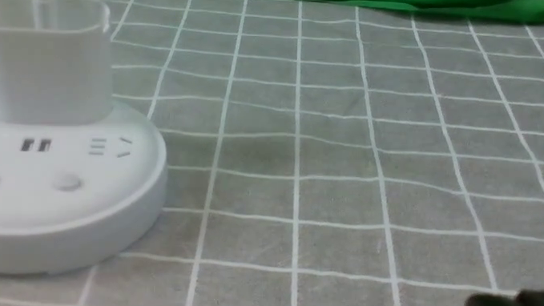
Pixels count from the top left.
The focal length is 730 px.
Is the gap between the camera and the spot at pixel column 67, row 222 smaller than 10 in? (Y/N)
N
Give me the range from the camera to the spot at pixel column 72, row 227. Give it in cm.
33 cm
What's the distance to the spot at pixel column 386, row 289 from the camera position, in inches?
14 in
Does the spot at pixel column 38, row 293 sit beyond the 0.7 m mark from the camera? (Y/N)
N
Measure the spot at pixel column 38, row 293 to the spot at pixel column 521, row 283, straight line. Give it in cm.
23 cm
